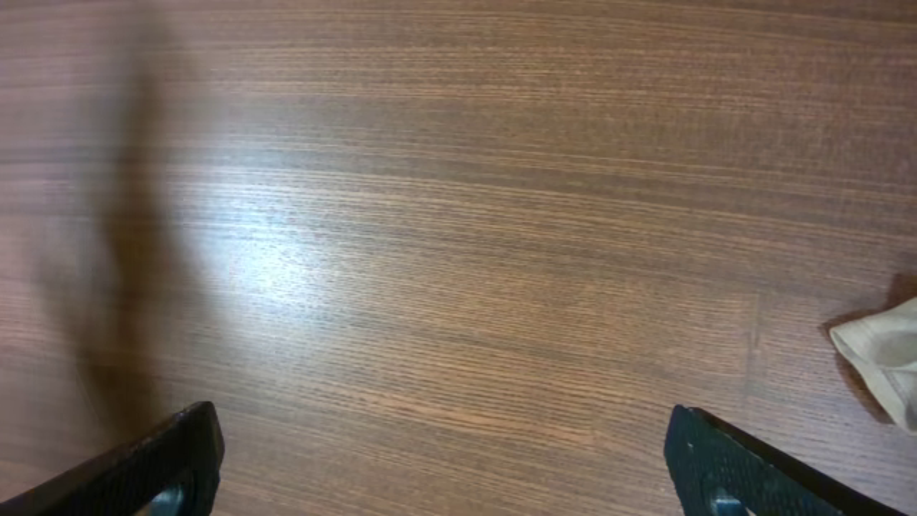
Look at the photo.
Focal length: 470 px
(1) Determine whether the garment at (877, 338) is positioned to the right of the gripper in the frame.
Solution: yes
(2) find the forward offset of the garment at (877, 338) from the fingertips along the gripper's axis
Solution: 12.5 centimeters along the approach axis.
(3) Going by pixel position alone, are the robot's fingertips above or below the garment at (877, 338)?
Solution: In the picture, the robot's fingertips are below the garment at (877, 338).
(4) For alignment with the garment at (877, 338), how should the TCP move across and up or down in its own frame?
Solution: Shift 21.4 centimeters right and 6.4 centimeters down.
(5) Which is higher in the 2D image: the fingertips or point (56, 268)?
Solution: Point (56, 268) is higher in the 2D image.
